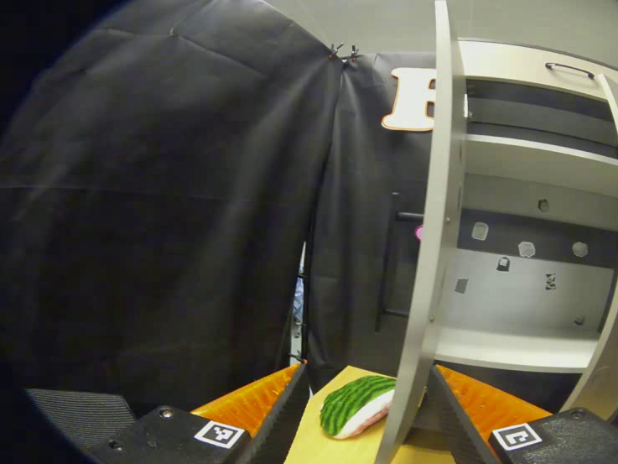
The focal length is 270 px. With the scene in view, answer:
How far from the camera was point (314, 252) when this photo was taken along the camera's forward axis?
0.807 metres

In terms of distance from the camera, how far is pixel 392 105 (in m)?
0.797

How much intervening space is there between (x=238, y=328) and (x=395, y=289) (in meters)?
0.468

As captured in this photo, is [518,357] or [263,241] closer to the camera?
[518,357]

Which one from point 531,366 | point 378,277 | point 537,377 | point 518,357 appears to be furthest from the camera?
point 378,277

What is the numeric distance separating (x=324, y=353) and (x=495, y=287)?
58.5 cm

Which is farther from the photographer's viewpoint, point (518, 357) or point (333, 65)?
point (333, 65)

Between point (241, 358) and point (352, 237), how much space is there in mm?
521

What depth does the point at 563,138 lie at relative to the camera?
1.428ft

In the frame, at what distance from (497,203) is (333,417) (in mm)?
734

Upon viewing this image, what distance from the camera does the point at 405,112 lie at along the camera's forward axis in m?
0.747

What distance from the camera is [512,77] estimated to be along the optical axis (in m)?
0.315

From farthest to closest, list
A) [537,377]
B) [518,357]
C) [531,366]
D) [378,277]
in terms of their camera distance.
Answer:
[378,277] → [537,377] → [518,357] → [531,366]

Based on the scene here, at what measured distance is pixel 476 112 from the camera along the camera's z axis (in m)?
0.531

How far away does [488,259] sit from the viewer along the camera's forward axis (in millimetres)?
569

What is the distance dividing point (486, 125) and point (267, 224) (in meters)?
0.673

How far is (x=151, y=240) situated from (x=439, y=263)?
0.470 meters

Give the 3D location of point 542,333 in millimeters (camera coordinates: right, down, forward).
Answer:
(535, 269, 405)

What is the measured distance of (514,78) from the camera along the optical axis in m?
0.313

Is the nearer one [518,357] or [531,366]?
[531,366]

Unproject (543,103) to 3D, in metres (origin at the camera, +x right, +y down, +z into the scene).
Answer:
(0.464, -0.339, 0.342)

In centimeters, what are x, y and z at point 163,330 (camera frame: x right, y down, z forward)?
(-29.9, 20.2, 44.1)

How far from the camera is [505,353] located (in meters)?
0.333
